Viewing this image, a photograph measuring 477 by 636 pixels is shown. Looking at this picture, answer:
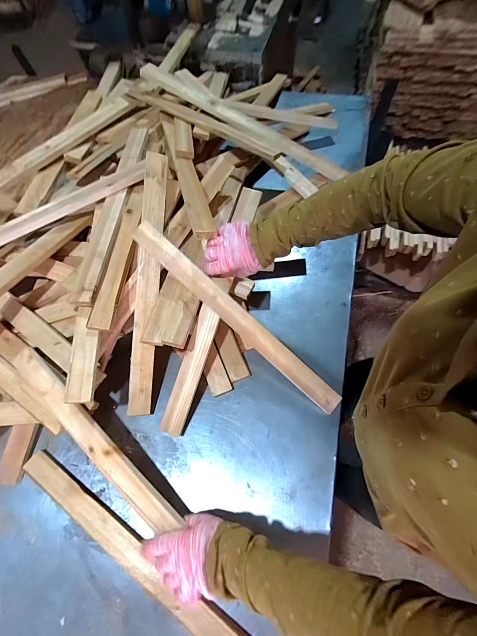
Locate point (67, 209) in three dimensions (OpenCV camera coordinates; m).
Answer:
(-0.353, -0.224, 0.609)

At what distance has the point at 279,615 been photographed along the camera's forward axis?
32.1 centimetres

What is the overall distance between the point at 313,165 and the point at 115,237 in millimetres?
537

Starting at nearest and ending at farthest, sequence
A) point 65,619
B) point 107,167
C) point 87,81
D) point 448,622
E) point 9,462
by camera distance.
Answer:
1. point 448,622
2. point 65,619
3. point 9,462
4. point 107,167
5. point 87,81

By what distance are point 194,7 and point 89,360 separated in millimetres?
1289

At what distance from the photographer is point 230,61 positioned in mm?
1027

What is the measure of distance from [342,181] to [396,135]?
1.752m

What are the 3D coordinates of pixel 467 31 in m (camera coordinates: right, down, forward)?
(0.945, -1.182, 1.218)

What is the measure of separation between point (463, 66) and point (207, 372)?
1829 millimetres

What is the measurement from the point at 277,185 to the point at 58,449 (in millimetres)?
807

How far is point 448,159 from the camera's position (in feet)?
0.969

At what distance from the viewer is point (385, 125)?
1643 millimetres

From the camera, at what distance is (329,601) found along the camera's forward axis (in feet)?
0.987

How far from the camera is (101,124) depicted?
749 mm

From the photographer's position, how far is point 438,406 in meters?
0.220

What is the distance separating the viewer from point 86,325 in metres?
0.487

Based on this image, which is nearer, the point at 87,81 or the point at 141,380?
the point at 141,380

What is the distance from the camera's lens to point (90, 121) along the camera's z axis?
73.8 centimetres

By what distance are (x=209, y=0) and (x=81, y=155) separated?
0.819 m

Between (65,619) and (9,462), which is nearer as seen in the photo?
(65,619)

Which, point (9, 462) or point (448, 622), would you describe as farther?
point (9, 462)

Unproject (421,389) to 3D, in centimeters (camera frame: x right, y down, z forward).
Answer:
(14.9, 5.8, 23.9)

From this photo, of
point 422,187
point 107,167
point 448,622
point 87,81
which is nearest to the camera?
point 448,622
